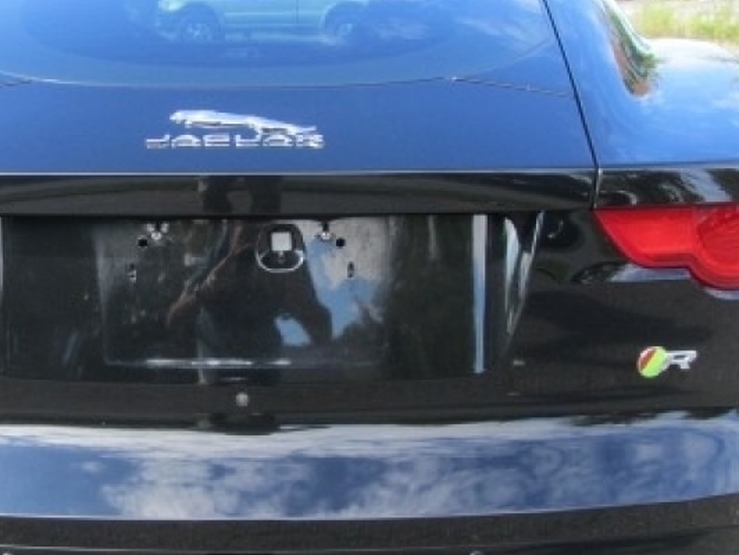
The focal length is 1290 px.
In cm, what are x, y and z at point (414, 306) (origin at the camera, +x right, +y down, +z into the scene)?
(7, 5, 206)

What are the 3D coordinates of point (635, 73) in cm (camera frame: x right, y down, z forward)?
(49, -38, 247)

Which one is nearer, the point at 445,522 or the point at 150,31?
the point at 445,522

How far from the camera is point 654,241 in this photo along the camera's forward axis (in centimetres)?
209

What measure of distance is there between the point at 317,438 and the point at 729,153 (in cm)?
82

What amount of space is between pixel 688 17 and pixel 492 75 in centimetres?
3680

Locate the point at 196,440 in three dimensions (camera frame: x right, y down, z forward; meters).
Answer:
(-0.27, 0.26, 2.00)

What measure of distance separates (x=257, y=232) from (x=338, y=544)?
498 mm

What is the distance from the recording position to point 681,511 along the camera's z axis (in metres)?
2.08

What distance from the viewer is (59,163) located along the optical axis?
194 centimetres

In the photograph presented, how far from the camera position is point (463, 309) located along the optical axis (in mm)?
2066

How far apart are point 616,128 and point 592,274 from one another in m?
0.26

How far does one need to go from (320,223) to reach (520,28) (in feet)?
2.22

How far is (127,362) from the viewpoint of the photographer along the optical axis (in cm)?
202

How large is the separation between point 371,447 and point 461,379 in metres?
0.18

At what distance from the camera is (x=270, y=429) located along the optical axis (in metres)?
2.02

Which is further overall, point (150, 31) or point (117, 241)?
point (150, 31)

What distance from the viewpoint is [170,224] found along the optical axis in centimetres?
200

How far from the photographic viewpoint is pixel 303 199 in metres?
1.96

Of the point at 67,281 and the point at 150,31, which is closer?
the point at 67,281

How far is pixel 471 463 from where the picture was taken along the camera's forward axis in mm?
2021
